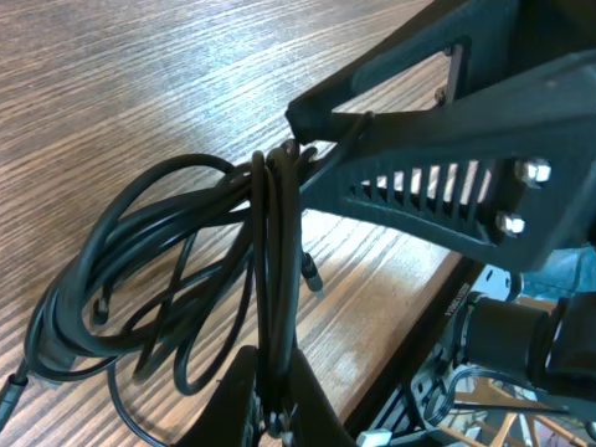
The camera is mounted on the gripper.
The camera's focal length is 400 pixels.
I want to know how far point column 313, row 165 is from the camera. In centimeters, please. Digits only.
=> 12.0
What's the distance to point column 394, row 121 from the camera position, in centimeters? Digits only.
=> 11.4
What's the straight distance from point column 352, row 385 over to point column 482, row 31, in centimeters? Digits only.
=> 26.4
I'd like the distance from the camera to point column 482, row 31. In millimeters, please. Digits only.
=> 129
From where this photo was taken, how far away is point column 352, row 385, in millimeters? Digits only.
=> 315
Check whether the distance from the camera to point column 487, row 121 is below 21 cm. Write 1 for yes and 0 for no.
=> 1
